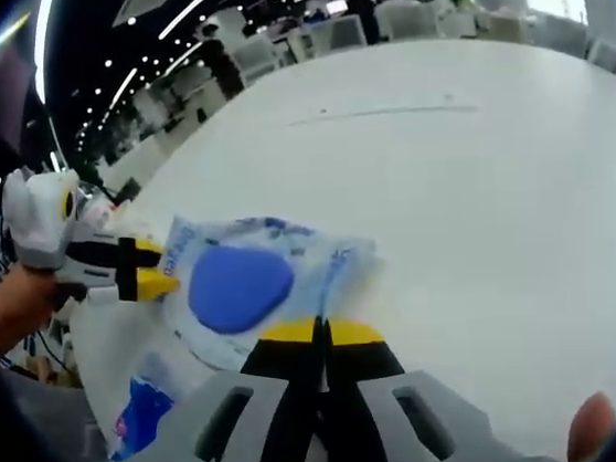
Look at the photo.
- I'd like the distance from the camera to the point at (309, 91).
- 45.4 cm.
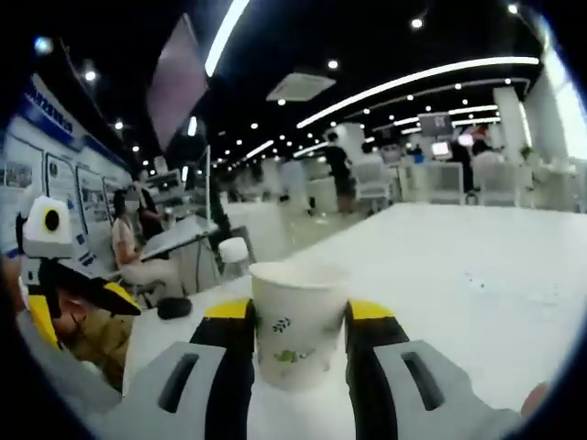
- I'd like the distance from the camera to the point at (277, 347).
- 8.7 cm.
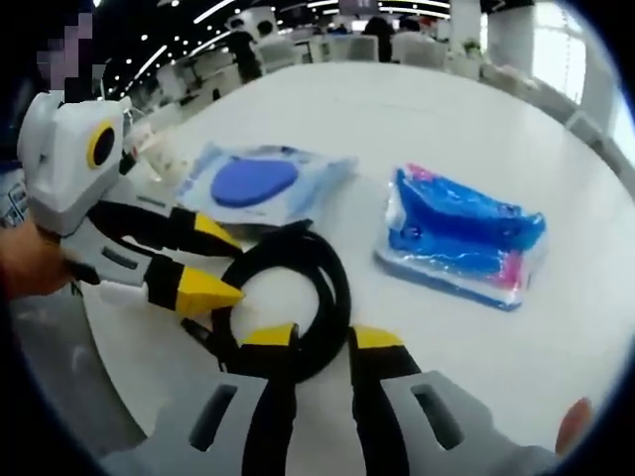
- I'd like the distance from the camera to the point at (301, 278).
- 14.8 cm.
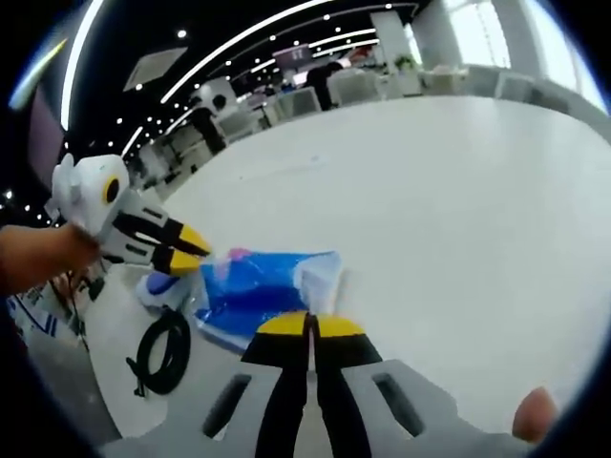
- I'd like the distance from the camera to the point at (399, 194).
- 22.7 cm.
